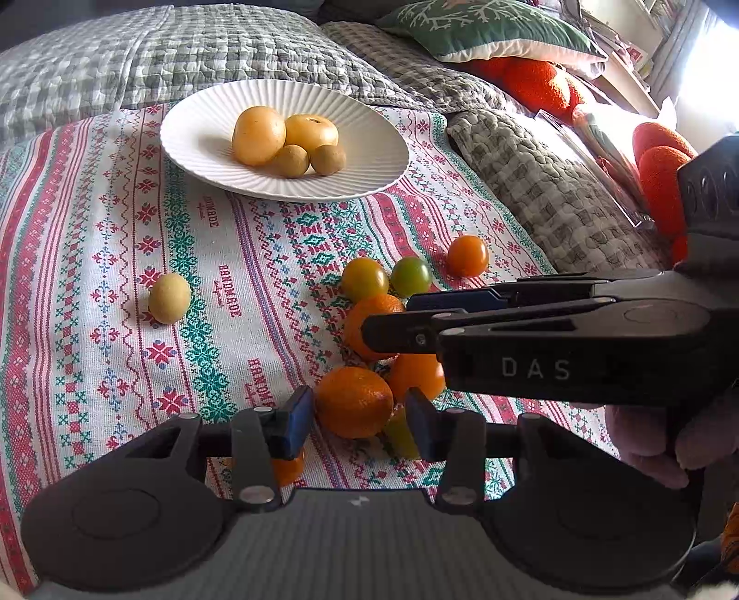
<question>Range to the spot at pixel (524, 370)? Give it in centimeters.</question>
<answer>8.2 centimeters</answer>
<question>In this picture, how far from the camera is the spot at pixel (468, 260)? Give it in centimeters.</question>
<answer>25.2 centimeters</answer>
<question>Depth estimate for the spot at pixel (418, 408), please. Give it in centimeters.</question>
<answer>12.4 centimeters</answer>
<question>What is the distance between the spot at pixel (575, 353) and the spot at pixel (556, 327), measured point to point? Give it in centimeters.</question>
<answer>1.3 centimeters</answer>
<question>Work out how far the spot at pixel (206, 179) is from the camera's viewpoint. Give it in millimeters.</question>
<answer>186 millimeters</answer>
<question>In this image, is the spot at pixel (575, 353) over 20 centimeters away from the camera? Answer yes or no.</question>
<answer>no</answer>
